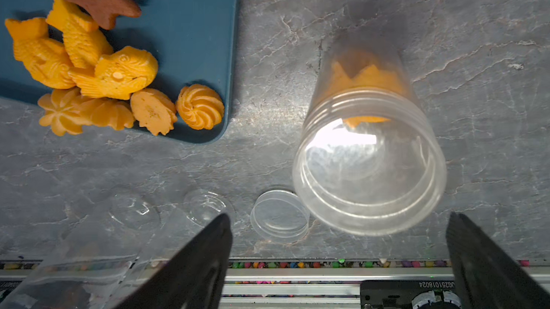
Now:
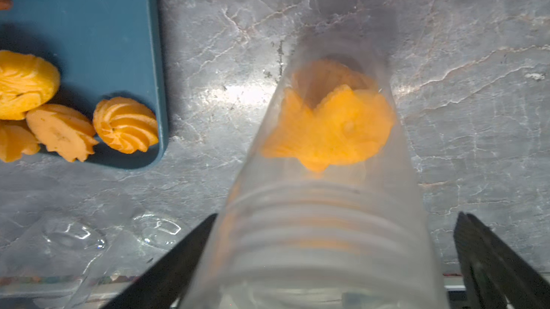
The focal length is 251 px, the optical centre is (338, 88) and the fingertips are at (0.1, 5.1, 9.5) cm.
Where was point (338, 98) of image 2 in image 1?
[368, 71]
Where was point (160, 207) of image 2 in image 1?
[210, 185]
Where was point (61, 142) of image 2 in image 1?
[152, 118]
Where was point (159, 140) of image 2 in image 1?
[225, 117]
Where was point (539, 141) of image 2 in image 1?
[526, 122]
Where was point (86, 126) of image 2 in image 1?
[172, 106]
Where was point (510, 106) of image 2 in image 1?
[499, 91]
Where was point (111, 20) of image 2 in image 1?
[203, 25]
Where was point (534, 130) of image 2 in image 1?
[521, 113]
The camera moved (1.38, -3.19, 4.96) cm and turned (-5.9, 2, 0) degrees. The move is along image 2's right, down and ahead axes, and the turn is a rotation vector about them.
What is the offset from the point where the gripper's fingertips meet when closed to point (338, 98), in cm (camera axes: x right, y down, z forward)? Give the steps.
In image 1: (368, 71)
Lens distortion: small
Corrected for the turn = (368, 71) rotated by (5.9, -2, 0) degrees = (359, 45)
Shift in y = 45 - 98 = -53 px
Pixels from centre = 45 - 88 = -43 px
Depth = (focal length * move down - pixels from centre * move ahead) / shift = (251 * (-3.19) - (-43) * 4.96) / (-53) = (-800.69 - (-213.28)) / (-53) = -587.41 / (-53) = 11.1 cm
Right of the camera = (x - centre x) * depth / focal length = (338 - 338) * 11.1 / 251 = 0.0 cm
Down from the camera = (y - centre y) * depth / focal length = (98 - 88) * 11.1 / 251 = 0.4 cm
From the fingertips = (right, down, depth) - fingertips = (0.0, 0.4, 11.1) - (0.1, 5.1, 9.5) = (-0.1, -4.7, 1.6) cm
Is that point where the fingertips would close? no
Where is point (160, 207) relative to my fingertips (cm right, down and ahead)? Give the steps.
In image 1: (210, 185)
Lens distortion: small
Corrected for the turn = (210, 185) rotated by (5.9, -2, 0) degrees = (203, 158)
Shift in y = 158 - 207 = -49 px
Pixels from centre = 158 - 88 = 70 px
Depth = (focal length * move down - pixels from centre * move ahead) / shift = (251 * (-3.19) - 70 * 4.96) / (-49) = (-800.69 - 347.2) / (-49) = -1147.89 / (-49) = 23.4 cm
Right of the camera ~ -16.6 cm
Down from the camera ~ 10.5 cm
From the fingertips = (right, down, depth) - fingertips = (-16.6, 10.5, 23.4) - (0.1, 5.1, 9.5) = (-16.7, 5.4, 13.9) cm
Is that point where the fingertips would close? no
